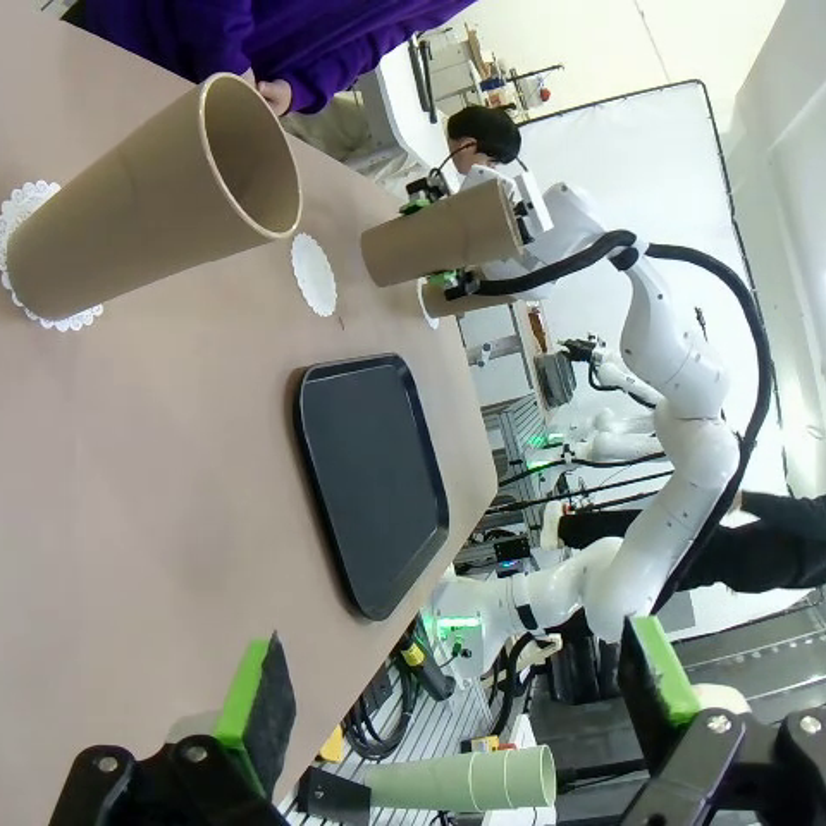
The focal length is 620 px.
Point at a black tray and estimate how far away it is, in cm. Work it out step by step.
Pixel: (362, 431)
Edges: (342, 362), (407, 588)
Size in pixels = √((407 - 342)² + (588 - 362)²) = 235 px
Real size ≈ 26.2 cm
Distance from the camera = focal length × real size / size in pixels = 620 × 26.2 / 235 = 69.1 cm
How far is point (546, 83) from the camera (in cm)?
372.8
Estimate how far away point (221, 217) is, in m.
0.237
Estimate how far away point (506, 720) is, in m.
1.235
